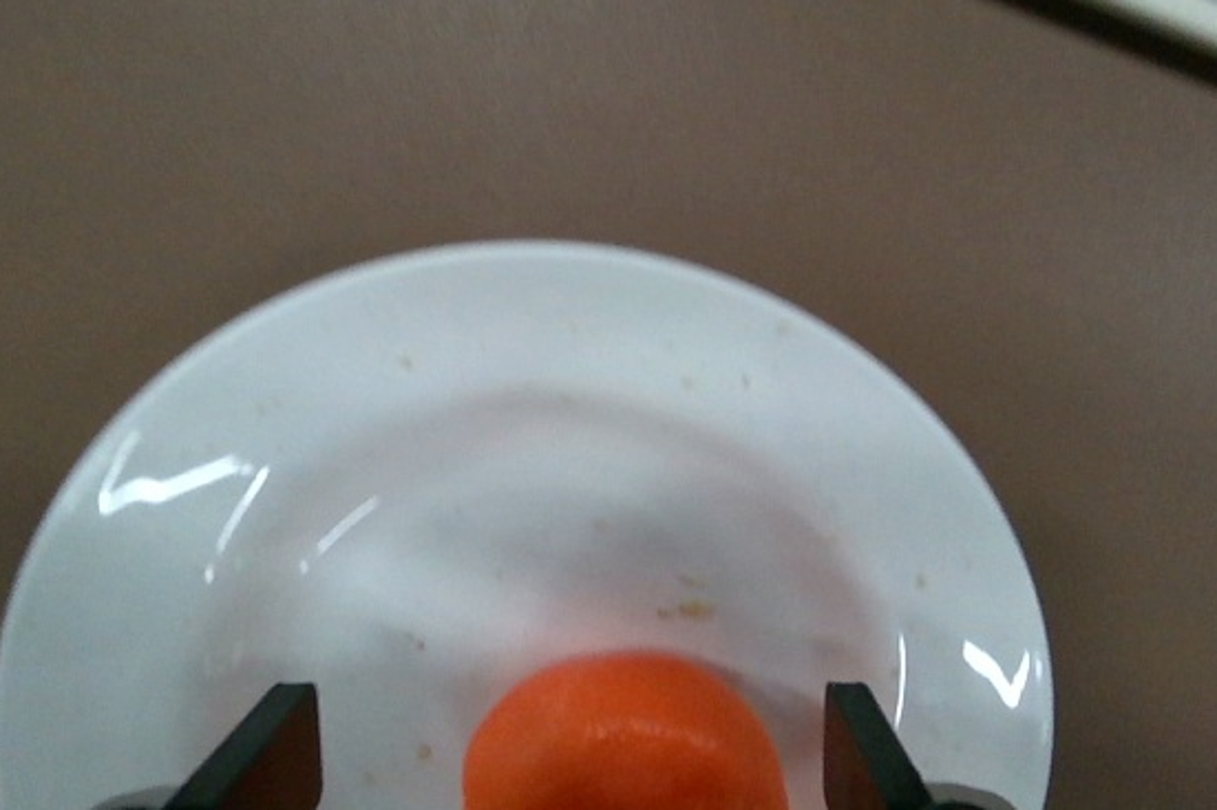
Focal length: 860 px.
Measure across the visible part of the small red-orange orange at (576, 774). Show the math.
True size ~ 6.8 cm
Edges: (462, 774), (782, 774)
Size in pixels = 782 - 462 = 320 px
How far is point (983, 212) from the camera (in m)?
0.201
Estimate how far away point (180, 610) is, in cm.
18.4
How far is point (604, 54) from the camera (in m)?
0.190
